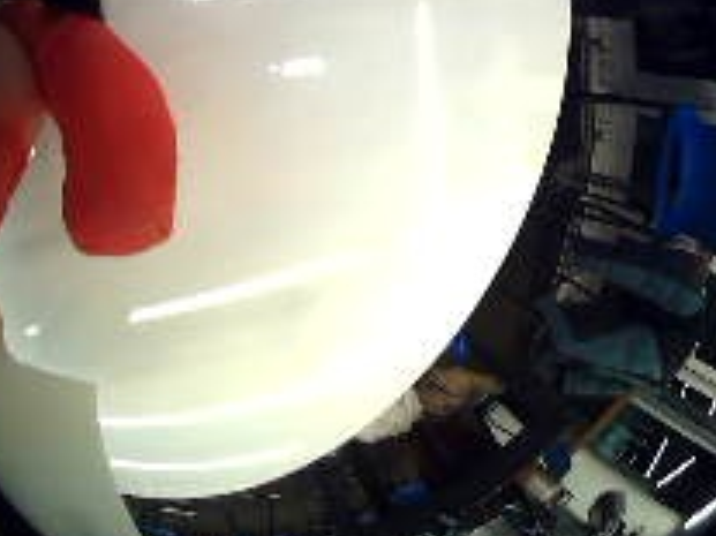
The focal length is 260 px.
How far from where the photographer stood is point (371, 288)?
125 mm

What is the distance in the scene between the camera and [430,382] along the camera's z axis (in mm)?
910

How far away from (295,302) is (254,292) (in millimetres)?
19

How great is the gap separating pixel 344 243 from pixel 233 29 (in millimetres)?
91

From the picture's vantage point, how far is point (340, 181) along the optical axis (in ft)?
0.31

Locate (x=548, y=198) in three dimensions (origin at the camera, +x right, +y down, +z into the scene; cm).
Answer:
(111.8, -33.9, 123.9)

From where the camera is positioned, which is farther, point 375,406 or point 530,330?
point 530,330

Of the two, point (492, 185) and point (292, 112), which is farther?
point (492, 185)

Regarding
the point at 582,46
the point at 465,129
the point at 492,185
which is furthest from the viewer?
the point at 582,46

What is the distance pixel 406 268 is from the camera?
0.416 feet

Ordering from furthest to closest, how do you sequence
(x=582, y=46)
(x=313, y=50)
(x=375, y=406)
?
(x=582, y=46), (x=375, y=406), (x=313, y=50)

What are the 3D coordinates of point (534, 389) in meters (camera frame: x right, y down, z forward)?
(0.680, 0.532, 0.888)

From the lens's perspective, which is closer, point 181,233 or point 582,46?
point 181,233

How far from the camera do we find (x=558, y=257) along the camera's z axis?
5.288ft

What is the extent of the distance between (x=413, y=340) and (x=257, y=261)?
104 mm

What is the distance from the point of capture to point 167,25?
0.147 ft

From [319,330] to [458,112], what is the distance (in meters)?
0.12

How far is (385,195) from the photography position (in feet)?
0.34

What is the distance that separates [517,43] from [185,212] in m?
0.18

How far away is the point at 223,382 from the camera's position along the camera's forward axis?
0.404 ft

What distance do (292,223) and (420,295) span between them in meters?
0.08

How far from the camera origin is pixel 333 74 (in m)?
0.07

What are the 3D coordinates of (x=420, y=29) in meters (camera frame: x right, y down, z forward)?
(0.025, -0.093, 0.071)
